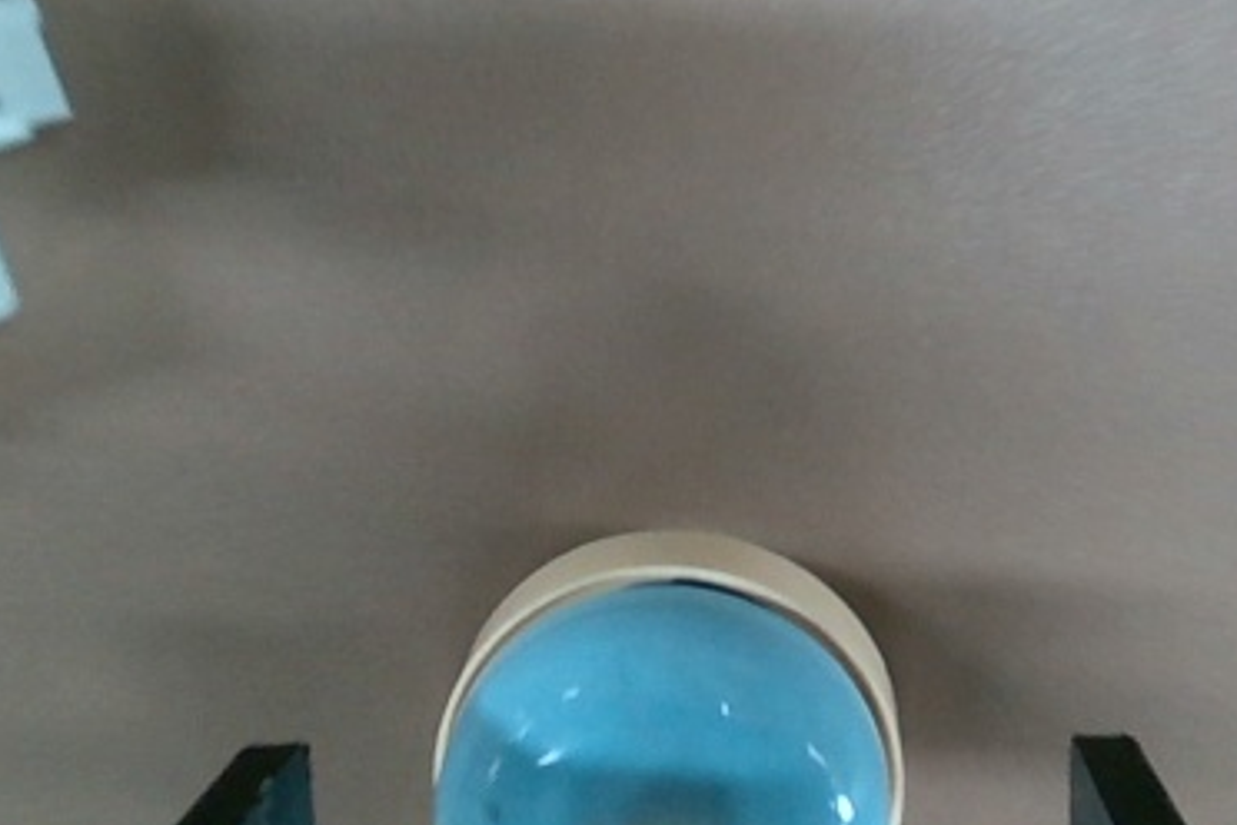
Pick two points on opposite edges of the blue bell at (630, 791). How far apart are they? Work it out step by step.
Real size ≈ 5.6 cm
Edge pixels: (433, 791), (902, 791)
Apparent size = 902 − 433 = 469 px
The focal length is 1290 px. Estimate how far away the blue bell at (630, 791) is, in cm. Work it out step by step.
Distance from the camera = focal length × real size / apparent size = 1290 × 5.6 / 469 = 15.4 cm
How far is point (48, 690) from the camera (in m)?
0.184
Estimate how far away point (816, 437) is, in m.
0.178
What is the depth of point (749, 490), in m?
0.179
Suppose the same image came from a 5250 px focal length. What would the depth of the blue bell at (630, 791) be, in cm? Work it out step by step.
Distance from the camera = focal length × real size / apparent size = 5250 × 5.6 / 469 = 62.7 cm
